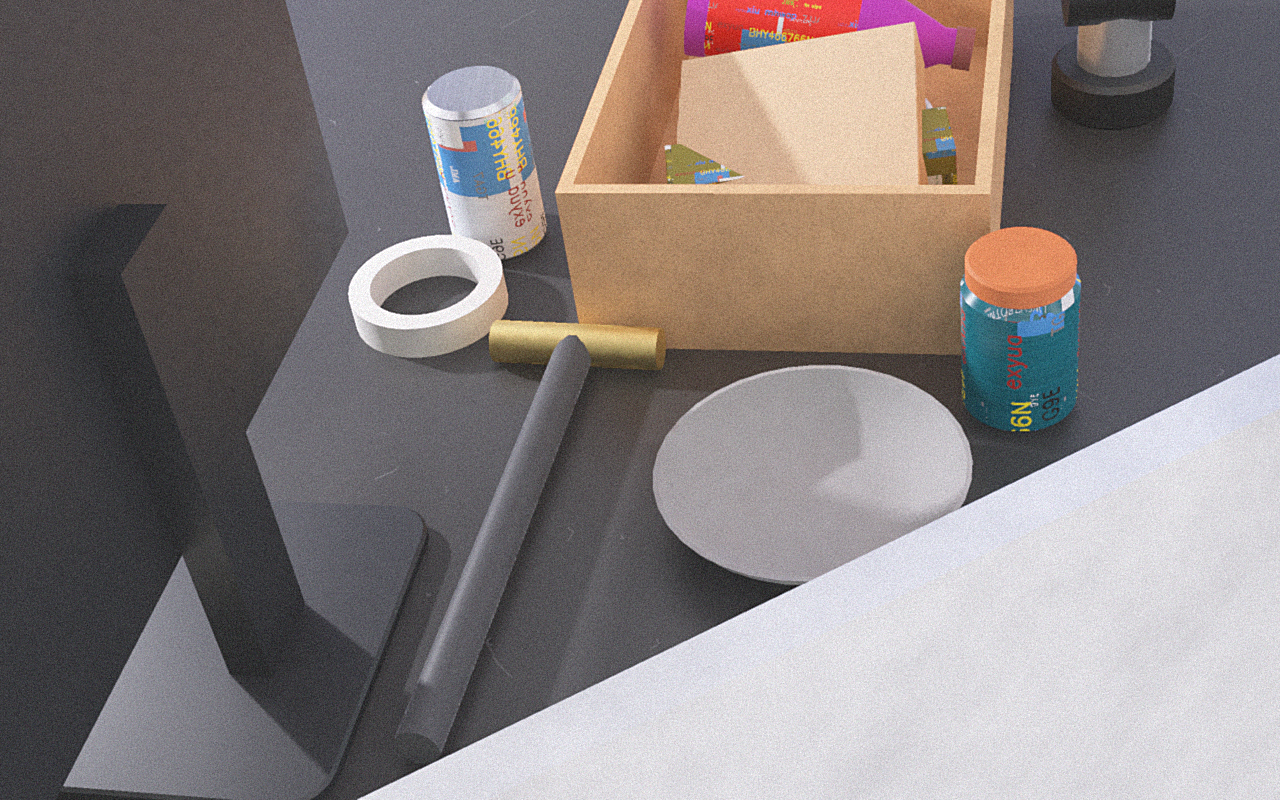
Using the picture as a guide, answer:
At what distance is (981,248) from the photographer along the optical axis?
1046 mm

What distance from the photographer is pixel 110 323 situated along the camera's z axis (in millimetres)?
843

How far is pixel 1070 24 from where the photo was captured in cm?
128.0

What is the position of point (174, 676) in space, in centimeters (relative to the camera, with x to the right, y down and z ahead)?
(-25.3, 15.0, 100.3)

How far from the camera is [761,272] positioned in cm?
113.2

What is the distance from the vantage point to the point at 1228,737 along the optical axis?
67.8 cm

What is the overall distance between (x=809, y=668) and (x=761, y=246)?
0.61 metres

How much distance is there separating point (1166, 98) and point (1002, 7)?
163mm

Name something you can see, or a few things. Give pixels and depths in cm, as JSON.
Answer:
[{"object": "bowl", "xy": [809, 470], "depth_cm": 107.5}]

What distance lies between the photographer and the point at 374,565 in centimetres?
105.1

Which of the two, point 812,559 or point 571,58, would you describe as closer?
point 812,559

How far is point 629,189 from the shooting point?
3.655 ft

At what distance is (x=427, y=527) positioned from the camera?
108.4 cm

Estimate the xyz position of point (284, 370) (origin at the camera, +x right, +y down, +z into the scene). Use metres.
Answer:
(-0.235, -0.019, 1.218)

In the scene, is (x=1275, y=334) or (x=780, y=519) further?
(x=1275, y=334)

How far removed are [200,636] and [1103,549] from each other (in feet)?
1.97

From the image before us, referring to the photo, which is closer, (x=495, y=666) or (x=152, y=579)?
(x=152, y=579)

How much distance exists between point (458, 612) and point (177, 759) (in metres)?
0.16
